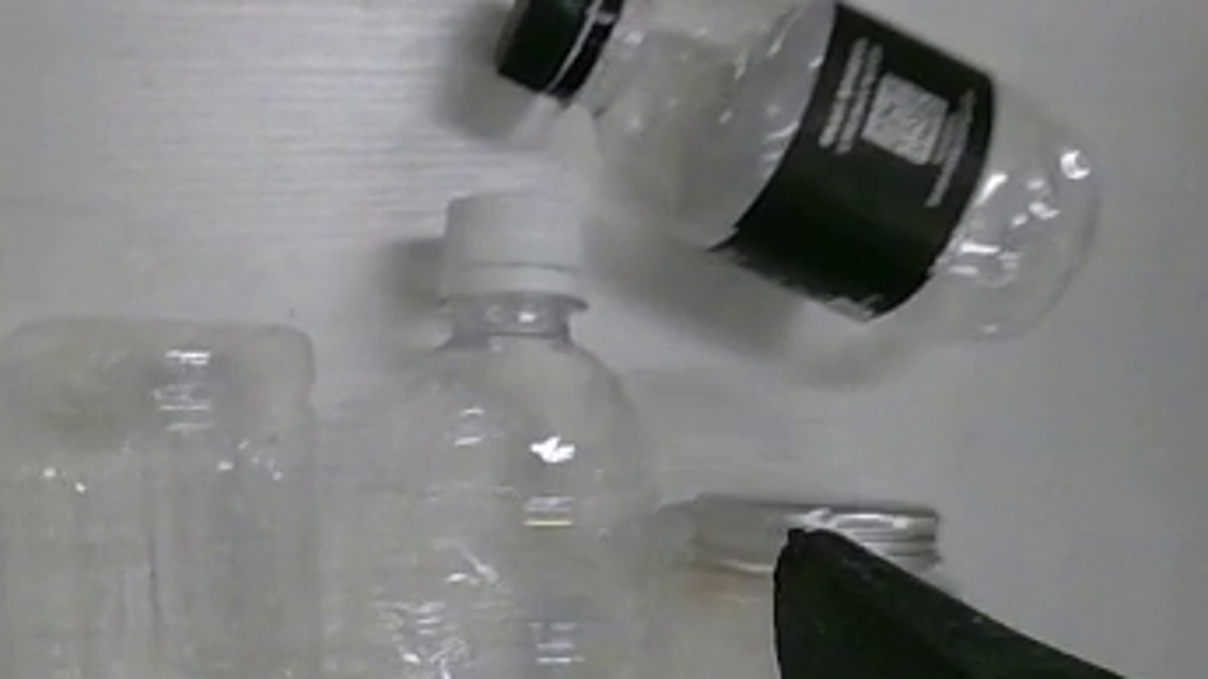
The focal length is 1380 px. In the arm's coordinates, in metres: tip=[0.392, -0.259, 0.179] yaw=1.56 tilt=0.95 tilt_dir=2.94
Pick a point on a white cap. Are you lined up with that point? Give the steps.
White cap: pixel (516, 239)
Spot straight below the gripper: (202, 506)
Offset right in the picture ≈ 0.059 m
Offset up in the picture ≈ 0.056 m
Picture right, in the arm's axes = (cos(yaw), sin(yaw)) = (cos(1.56), sin(1.56)) = (0.011, 1.000)
Picture up, in the arm's axes = (-sin(yaw), cos(yaw)) = (-1.000, 0.011)
Move = offset right * picture right + offset up * picture up = 0.059 * (0.011, 1.000) + 0.056 * (-1.000, 0.011) = (-0.055, 0.060) m
Goal = tip + move = (0.392, -0.259) + (-0.055, 0.060) = (0.337, -0.199) m
Length of the move = sqrt((-0.055)^2 + 0.060^2) = 0.081 m
Lined up (within 0.02 m)? 0.081 >= 0.02, so no
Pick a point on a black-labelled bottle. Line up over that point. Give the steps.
Black-labelled bottle: pixel (796, 134)
Spot straight below the gripper: (202, 506)
Offset right in the picture ≈ 0.116 m
Offset up in the picture ≈ 0.077 m
Picture right, in the arm's axes = (cos(yaw), sin(yaw)) = (cos(1.56), sin(1.56)) = (0.011, 1.000)
Picture up, in the arm's axes = (-sin(yaw), cos(yaw)) = (-1.000, 0.011)
Move = offset right * picture right + offset up * picture up = 0.116 * (0.011, 1.000) + 0.077 * (-1.000, 0.011) = (-0.076, 0.117) m
Goal = tip + move = (0.392, -0.259) + (-0.076, 0.117) = (0.316, -0.142) m
Length of the move = sqrt((-0.076)^2 + 0.117^2) = 0.140 m
Lined up before moving (within 0.02 m)? 0.140 >= 0.02, so no
